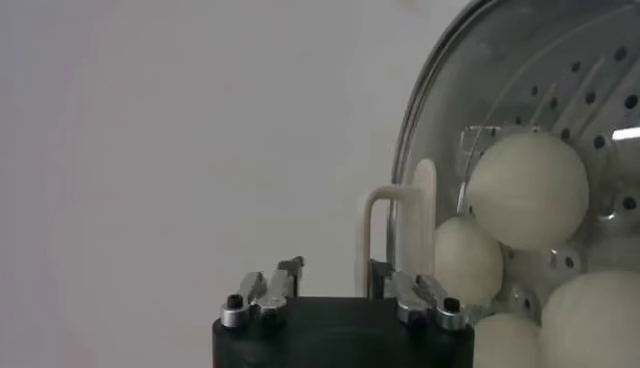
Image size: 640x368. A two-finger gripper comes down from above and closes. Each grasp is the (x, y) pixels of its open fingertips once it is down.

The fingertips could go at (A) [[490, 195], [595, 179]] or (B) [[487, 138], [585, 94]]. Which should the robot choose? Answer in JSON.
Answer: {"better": "A", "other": "slips"}

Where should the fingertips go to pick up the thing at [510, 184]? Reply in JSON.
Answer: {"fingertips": [[524, 258], [538, 121]]}

